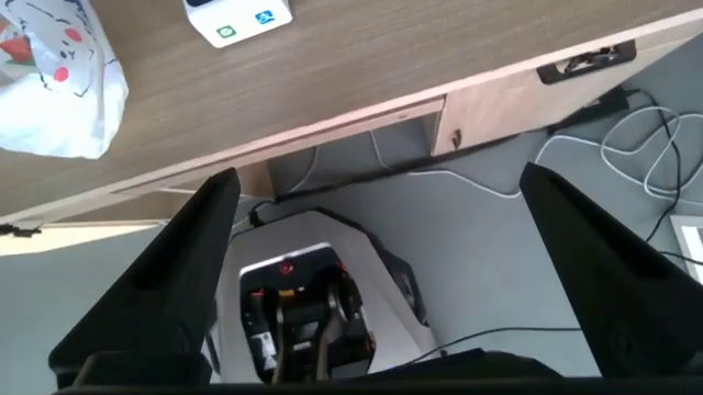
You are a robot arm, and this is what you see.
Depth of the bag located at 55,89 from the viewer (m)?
0.330
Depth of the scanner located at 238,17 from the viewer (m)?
0.357
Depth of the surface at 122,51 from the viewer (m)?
0.427
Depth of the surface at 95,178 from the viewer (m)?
0.420
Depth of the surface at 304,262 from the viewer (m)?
0.983
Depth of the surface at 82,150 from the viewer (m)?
0.388
